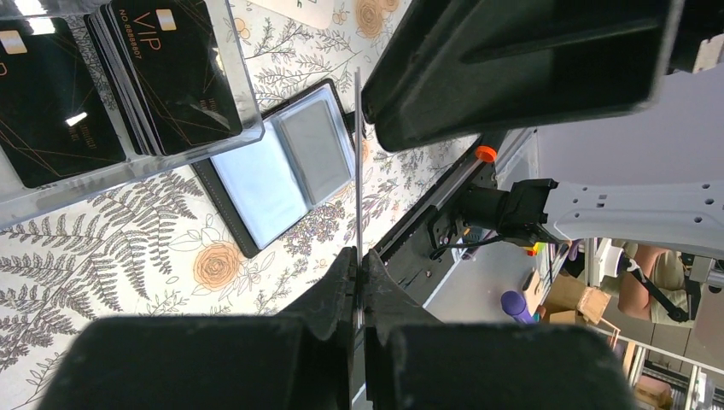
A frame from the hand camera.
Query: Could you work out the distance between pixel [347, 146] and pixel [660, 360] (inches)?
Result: Roughly 183.3 inches
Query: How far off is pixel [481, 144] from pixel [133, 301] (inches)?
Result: Roughly 20.1 inches
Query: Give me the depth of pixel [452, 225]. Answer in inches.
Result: Roughly 22.0 inches
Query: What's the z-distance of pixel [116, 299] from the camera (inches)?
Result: Roughly 10.0 inches
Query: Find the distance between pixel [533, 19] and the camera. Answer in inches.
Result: Roughly 4.0 inches
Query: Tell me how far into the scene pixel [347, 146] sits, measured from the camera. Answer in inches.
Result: Roughly 14.9 inches
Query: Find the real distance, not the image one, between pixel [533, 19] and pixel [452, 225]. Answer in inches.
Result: Roughly 18.6 inches
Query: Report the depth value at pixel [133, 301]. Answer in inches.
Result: Roughly 10.3 inches
